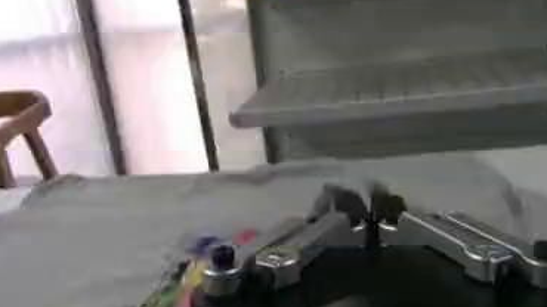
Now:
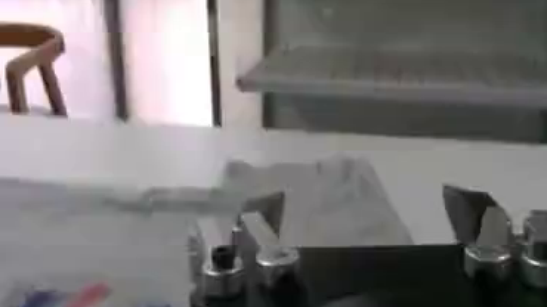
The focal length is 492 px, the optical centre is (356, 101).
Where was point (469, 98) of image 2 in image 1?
[487, 100]
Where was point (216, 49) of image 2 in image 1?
[202, 90]
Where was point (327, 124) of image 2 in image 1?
[337, 151]
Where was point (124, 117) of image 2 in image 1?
[125, 173]
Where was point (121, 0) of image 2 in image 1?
[106, 52]
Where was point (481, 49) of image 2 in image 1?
[489, 47]
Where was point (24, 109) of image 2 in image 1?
[10, 182]
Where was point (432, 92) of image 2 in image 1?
[445, 99]
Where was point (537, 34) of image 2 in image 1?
out of view
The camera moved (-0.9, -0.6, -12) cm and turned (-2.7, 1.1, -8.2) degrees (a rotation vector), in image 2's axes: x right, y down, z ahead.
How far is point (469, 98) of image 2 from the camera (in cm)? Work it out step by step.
Match in image 1: (487, 100)
Lens distortion: small
Corrected for the turn = (487, 100) rotated by (2.7, -1.1, 8.2) degrees = (477, 95)
Disparity in x = 477 - 469 = 8 px, too small to triangulate
Depth ≈ 122.6 cm
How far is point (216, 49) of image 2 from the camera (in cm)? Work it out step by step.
Match in image 1: (202, 90)
Lens distortion: small
Corrected for the turn = (202, 90) rotated by (2.7, -1.1, 8.2) degrees = (196, 44)
Disparity in x = 196 - 216 = -20 px
Pixels from centre = 196 - 356 = -160 px
Depth = (focal length × move right - pixels from centre × move ahead) / disparity = (492 × (-0.9) - (-160) × (-12)) / (-20) = (-442.8 - 1920) / (-20) = -2362.8 / (-20) = 118.1 cm
